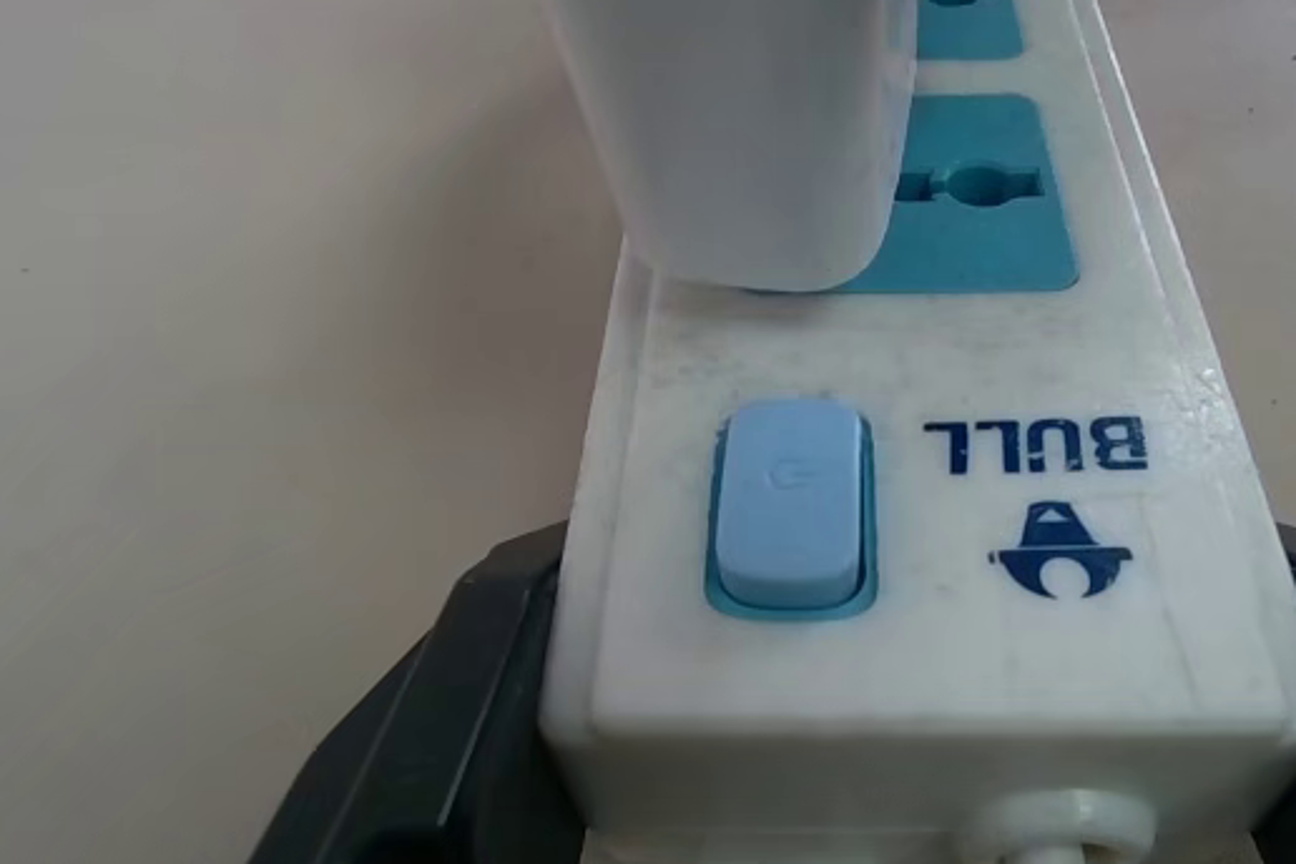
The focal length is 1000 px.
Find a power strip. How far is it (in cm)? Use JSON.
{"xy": [1076, 664], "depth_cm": 7.1}
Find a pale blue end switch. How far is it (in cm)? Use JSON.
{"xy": [789, 508], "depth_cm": 7.5}
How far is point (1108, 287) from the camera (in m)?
0.094
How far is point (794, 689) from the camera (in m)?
0.069
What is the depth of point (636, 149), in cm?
7.3
